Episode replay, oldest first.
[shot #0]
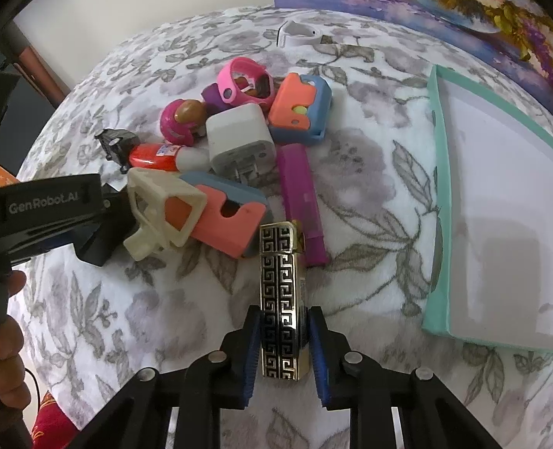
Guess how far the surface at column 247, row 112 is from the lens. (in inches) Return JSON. {"estimate_in": 5.9}
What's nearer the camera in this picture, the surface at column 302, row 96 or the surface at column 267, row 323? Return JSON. {"estimate": "surface at column 267, row 323"}
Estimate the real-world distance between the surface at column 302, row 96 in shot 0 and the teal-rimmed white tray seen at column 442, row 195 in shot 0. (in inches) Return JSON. {"estimate_in": 4.7}
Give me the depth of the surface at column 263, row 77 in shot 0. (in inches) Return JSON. {"estimate_in": 7.3}
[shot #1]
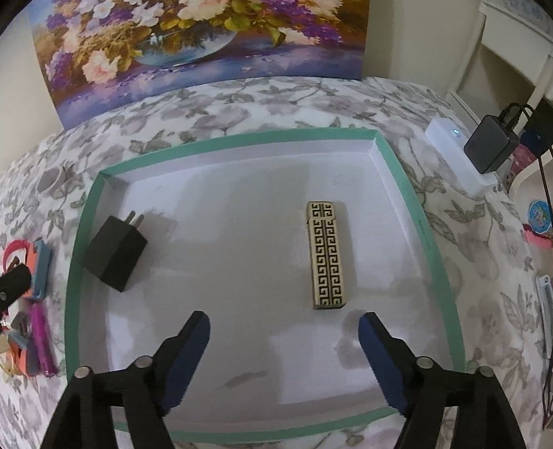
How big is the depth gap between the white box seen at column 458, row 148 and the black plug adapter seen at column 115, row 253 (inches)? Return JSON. {"estimate_in": 2.6}
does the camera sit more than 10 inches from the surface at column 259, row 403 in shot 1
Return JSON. {"estimate": false}
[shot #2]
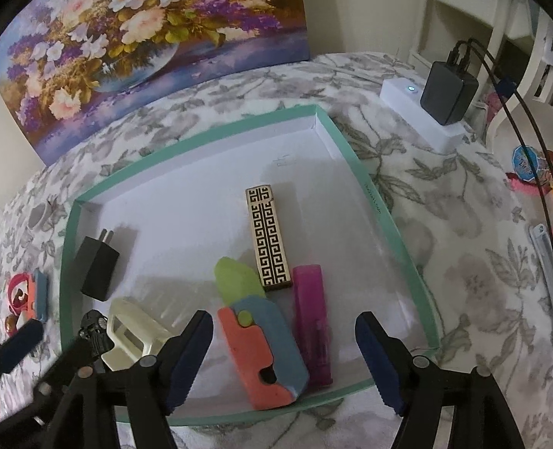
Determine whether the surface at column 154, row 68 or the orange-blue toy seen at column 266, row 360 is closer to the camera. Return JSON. {"estimate": "orange-blue toy seen at column 266, row 360"}
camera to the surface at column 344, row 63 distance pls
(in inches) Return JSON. {"estimate_in": 12.5}
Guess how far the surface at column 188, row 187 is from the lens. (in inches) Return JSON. {"estimate_in": 8.4}
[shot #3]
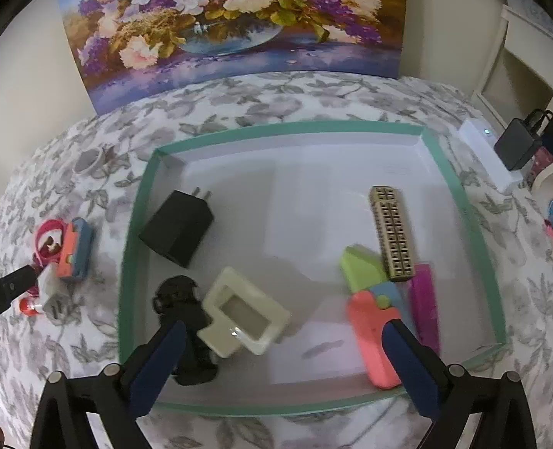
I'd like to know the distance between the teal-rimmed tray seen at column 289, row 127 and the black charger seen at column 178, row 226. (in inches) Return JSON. {"estimate_in": 5.4}
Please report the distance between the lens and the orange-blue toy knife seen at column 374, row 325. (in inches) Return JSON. {"estimate_in": 5.1}
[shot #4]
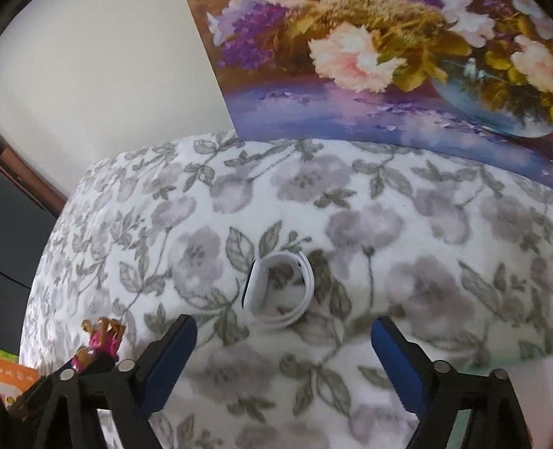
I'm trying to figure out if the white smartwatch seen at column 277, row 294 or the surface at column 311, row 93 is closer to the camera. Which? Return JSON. {"estimate": "white smartwatch seen at column 277, row 294"}
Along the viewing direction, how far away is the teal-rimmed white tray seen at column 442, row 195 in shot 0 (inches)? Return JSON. {"estimate_in": 4.7}
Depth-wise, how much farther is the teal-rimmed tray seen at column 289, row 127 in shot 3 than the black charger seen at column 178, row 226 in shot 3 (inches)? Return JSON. {"estimate_in": 2.0}
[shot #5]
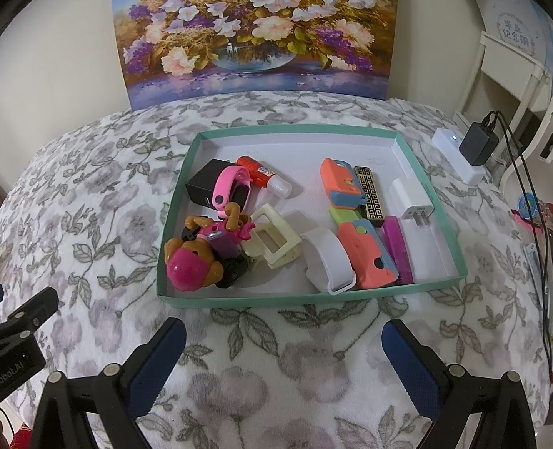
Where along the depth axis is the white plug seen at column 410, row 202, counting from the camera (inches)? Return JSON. {"estimate_in": 8.8}
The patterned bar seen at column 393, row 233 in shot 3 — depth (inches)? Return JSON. {"estimate_in": 6.5}
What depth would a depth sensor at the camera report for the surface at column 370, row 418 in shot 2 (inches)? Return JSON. {"estimate_in": 4.4}
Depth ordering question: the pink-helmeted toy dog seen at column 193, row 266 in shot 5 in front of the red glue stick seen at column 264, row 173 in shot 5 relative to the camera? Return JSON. {"estimate": true}
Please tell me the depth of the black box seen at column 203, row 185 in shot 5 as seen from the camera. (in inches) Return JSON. {"estimate_in": 9.3}
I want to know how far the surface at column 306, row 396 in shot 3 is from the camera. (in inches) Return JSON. {"estimate_in": 5.1}
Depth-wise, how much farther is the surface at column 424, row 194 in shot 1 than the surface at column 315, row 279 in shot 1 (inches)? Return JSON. {"estimate_in": 2.3}
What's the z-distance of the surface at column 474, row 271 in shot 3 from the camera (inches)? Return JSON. {"estimate_in": 6.0}
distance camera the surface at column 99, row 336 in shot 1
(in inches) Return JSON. {"estimate_in": 5.6}
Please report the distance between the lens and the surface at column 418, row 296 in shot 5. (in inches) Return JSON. {"estimate_in": 7.7}
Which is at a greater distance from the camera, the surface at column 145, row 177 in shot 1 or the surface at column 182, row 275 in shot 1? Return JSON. {"estimate": "surface at column 145, row 177 in shot 1"}
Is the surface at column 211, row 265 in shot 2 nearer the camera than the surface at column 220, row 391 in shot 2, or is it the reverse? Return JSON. {"estimate": "surface at column 220, row 391 in shot 2"}
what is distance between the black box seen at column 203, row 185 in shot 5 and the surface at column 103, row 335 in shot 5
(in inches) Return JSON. {"estimate_in": 7.5}
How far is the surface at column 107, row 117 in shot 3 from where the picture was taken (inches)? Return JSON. {"estimate_in": 13.6}
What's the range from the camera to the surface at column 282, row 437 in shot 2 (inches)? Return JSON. {"estimate_in": 4.4}
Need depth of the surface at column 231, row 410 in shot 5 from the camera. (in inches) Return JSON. {"estimate_in": 5.6}
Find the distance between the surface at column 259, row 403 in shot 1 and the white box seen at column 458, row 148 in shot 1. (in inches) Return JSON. {"estimate_in": 13.0}
